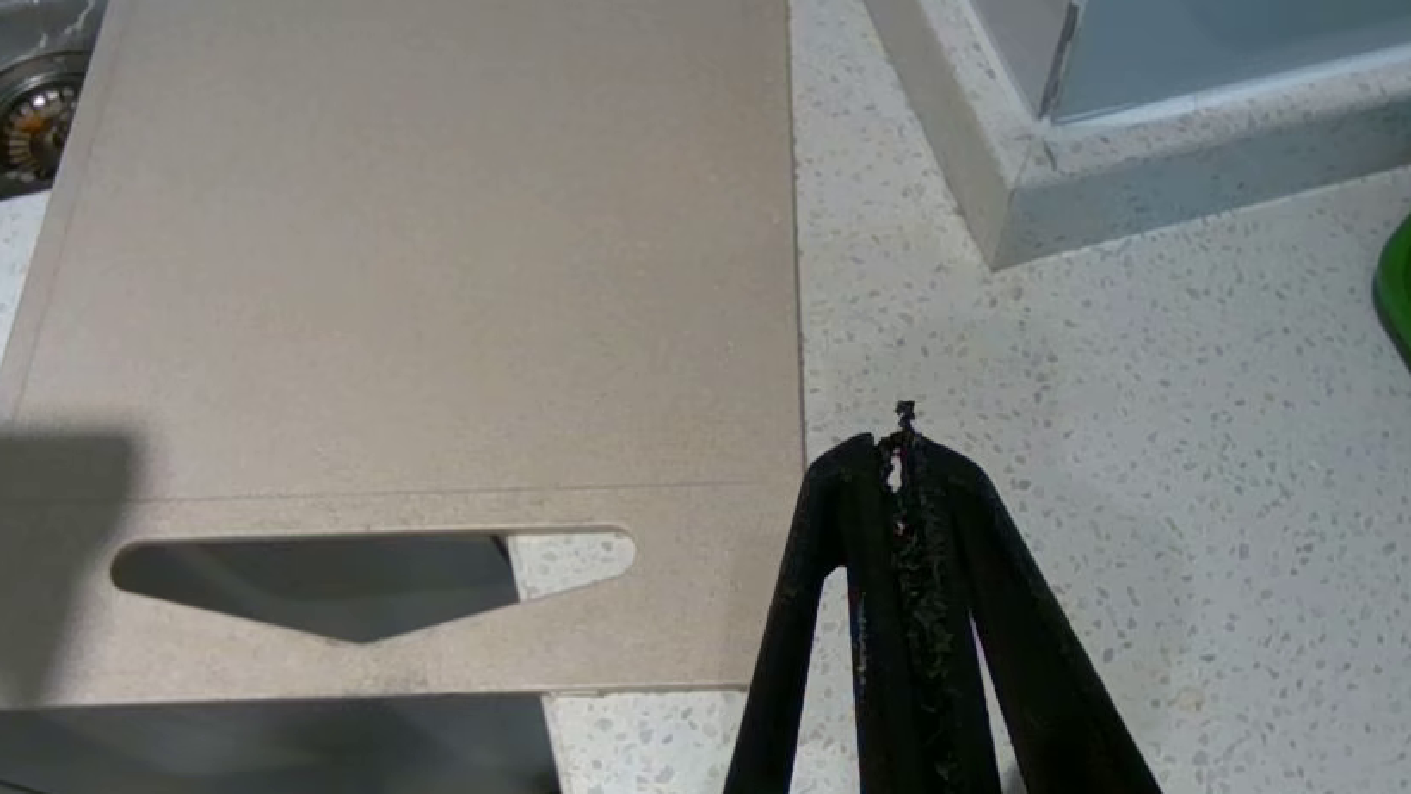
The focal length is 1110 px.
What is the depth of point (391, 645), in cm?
30.8
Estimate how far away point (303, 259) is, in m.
0.361
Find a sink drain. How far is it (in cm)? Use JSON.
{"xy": [14, 116], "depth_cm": 72.0}
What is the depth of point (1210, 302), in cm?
35.1
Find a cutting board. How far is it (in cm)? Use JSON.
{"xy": [412, 300], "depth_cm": 35.5}
